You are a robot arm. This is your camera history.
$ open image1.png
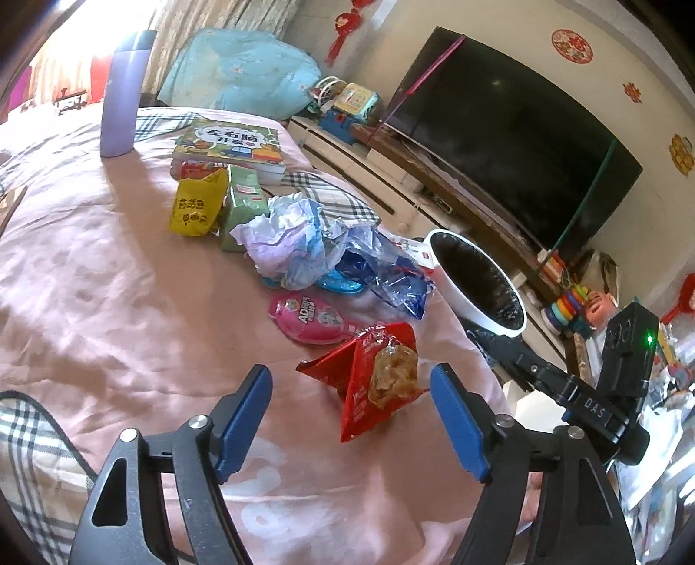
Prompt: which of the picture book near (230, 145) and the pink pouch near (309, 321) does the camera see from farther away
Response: the picture book

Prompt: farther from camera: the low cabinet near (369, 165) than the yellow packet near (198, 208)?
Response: yes

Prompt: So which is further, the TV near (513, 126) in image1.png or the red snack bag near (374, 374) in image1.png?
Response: the TV

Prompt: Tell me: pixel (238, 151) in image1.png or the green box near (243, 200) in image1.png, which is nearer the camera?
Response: the green box near (243, 200) in image1.png

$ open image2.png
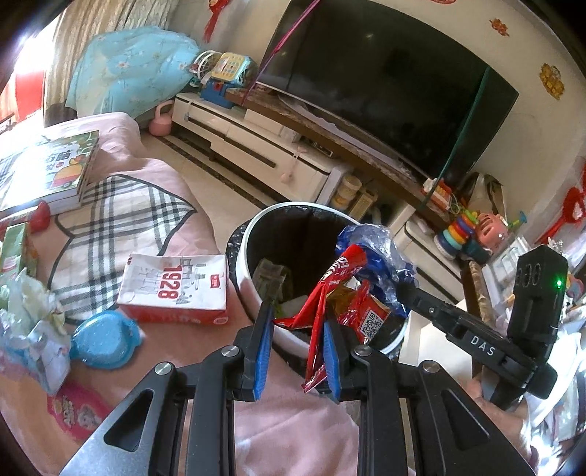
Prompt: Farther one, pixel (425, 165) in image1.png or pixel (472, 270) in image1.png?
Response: pixel (425, 165) in image1.png

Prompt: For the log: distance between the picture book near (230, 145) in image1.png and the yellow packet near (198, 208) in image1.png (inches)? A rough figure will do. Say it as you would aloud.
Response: seven inches

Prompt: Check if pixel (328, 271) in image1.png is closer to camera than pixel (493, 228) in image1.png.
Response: yes

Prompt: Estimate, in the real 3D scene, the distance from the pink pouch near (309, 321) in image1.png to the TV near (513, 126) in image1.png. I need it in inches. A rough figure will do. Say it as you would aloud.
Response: fifty-four inches

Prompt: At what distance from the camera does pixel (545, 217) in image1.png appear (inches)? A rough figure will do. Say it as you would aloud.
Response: forty inches

